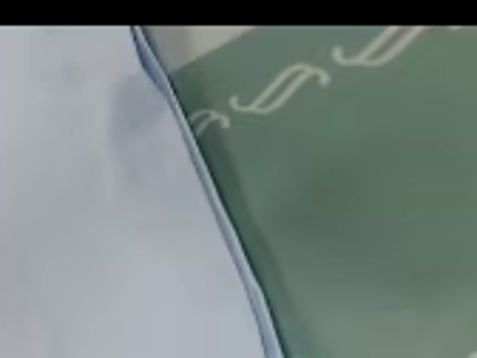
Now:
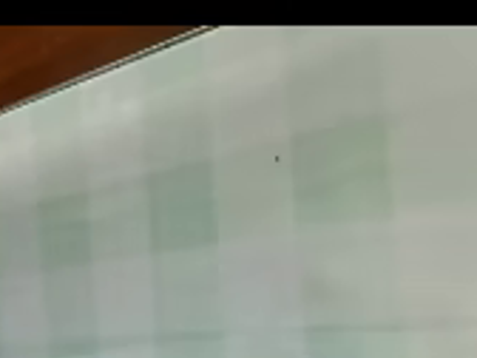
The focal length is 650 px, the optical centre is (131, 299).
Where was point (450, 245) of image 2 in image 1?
out of view
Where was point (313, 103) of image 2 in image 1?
out of view
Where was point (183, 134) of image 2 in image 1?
out of view
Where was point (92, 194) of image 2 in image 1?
out of view
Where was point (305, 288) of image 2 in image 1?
out of view
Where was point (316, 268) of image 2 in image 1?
out of view
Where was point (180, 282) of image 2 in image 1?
out of view
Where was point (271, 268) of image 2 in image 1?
out of view
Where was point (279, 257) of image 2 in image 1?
out of view
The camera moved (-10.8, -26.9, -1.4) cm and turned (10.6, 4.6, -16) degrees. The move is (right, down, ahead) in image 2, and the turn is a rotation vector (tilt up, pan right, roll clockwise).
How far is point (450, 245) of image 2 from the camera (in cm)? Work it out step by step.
Match in image 1: out of view, so can't triangulate
Depth by eye ≈ 23.8 cm
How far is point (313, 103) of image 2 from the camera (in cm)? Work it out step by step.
Match in image 1: out of view, so can't triangulate
Depth by eye ≈ 27.2 cm
